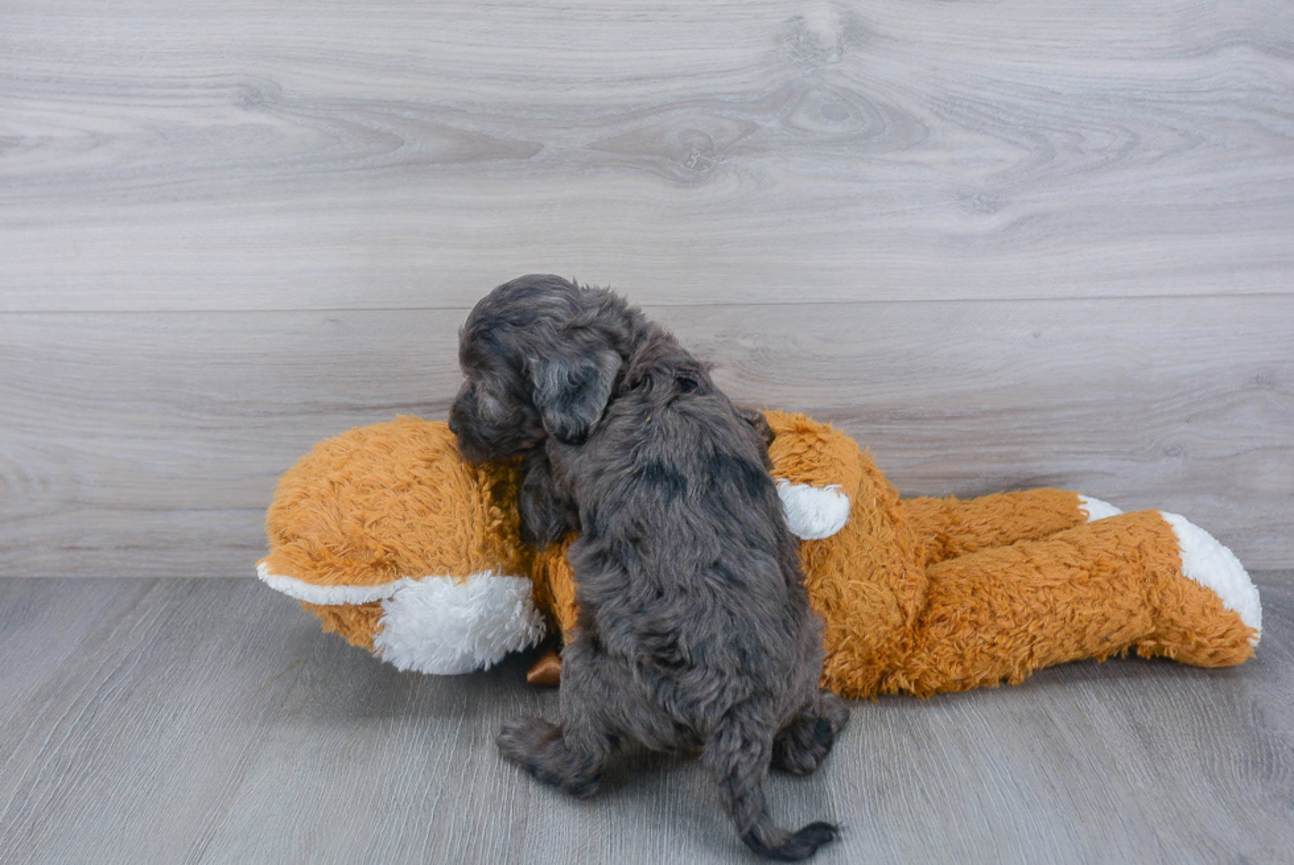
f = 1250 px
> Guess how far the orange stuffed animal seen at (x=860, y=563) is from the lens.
It's roughly 29.6 inches from the lens.
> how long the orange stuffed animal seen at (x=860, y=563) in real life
It's 23.6 inches long.
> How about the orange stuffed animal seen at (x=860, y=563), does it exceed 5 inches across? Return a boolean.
true
